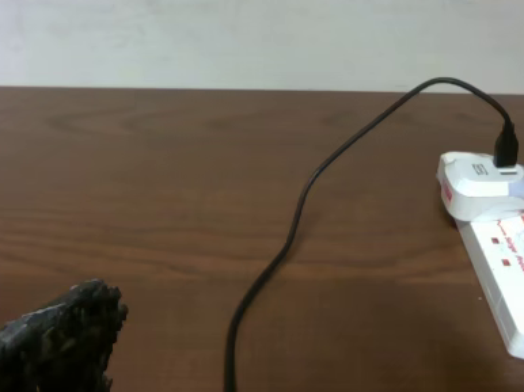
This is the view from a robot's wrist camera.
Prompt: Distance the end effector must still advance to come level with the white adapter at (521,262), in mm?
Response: 166 millimetres

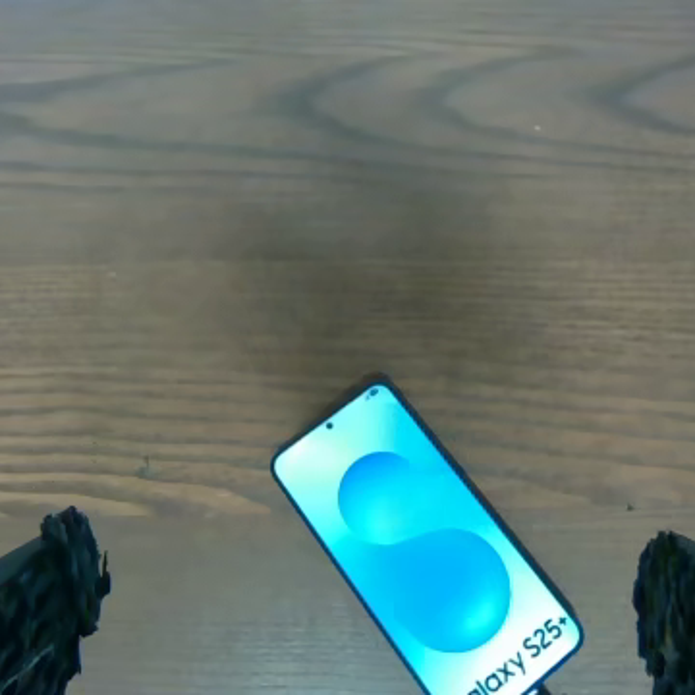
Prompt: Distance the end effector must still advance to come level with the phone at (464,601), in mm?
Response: 137 millimetres

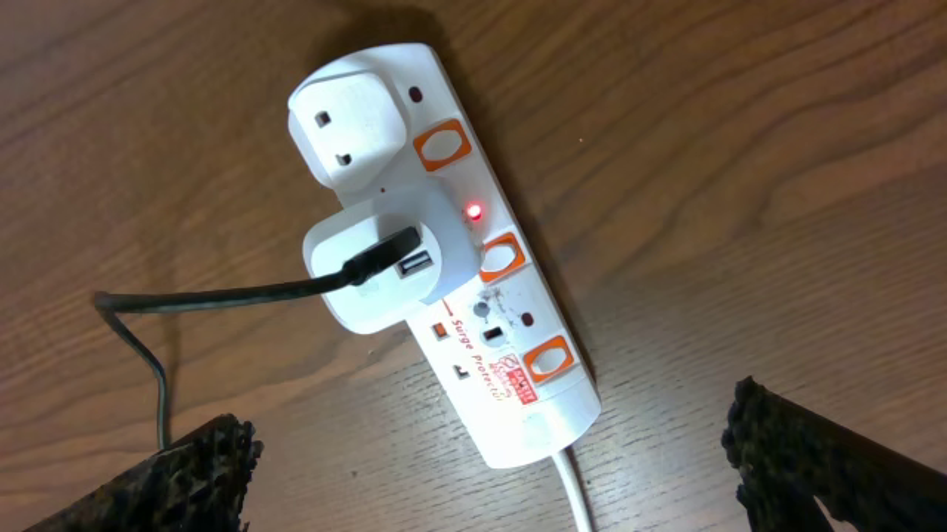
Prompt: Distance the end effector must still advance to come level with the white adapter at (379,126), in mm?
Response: 131 millimetres

